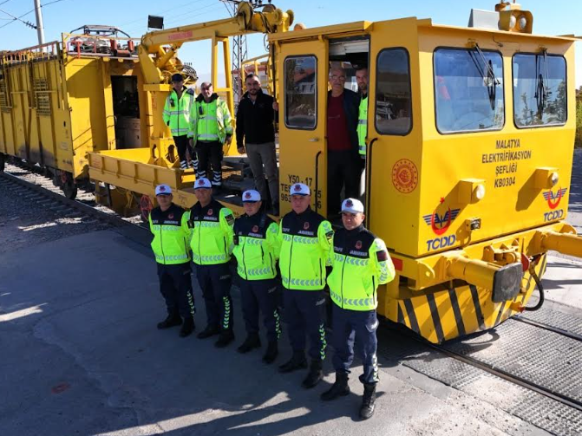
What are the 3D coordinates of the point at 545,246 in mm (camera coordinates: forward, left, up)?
(5686, -2669, -301)

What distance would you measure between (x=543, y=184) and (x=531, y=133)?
0.53 meters

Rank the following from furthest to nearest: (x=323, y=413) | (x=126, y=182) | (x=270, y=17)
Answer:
(x=126, y=182)
(x=270, y=17)
(x=323, y=413)

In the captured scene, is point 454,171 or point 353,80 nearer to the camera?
point 454,171

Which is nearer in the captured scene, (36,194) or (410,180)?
(410,180)

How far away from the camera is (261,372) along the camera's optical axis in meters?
5.23

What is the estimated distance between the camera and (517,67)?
525 cm

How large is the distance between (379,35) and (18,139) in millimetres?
12585

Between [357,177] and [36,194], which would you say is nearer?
[357,177]

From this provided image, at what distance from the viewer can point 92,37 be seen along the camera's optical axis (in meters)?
11.6

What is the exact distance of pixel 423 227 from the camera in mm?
4694

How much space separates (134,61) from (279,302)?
8358mm

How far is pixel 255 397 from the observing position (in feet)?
15.7

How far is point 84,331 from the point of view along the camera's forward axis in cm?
621

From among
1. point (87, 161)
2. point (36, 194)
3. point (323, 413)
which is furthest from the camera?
point (36, 194)

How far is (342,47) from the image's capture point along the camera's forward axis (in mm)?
5176

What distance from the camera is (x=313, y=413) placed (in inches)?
178

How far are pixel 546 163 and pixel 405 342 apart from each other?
237cm

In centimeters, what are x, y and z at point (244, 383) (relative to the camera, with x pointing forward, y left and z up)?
(503, 43, -152)

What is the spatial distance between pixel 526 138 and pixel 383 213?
1694 mm

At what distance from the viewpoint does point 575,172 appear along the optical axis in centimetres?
1772

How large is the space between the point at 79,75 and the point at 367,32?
8.37 metres

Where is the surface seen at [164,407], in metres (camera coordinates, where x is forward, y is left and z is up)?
(4.67, 1.08, -1.62)
